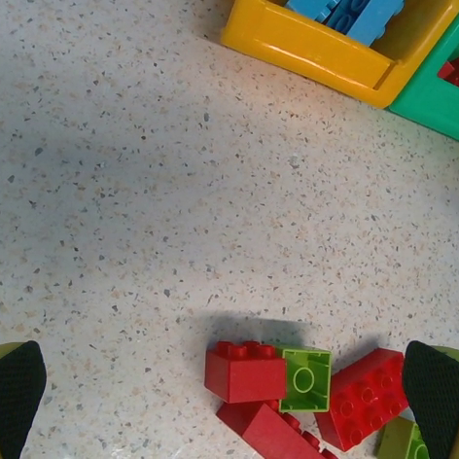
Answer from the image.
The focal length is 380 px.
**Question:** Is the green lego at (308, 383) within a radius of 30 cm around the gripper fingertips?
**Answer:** yes

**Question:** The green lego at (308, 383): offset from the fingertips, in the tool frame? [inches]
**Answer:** Measured from the fingertips in the gripper's frame, the green lego at (308, 383) lies 1.8 in right, 3.7 in down and 2.9 in forward.

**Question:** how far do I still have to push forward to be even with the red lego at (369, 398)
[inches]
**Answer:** Depth-wise, along the approach, the red lego at (369, 398) lies in front of the fingers by 3.3 in.

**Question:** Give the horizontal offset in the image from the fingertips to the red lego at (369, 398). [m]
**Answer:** The left-right offset of the red lego at (369, 398) with respect to the end effector is 0.085 m right.

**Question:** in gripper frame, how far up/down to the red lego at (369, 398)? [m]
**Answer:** The TCP, moving up or down in the tool frame to center on the red lego at (369, 398), needs to go 0.116 m down.

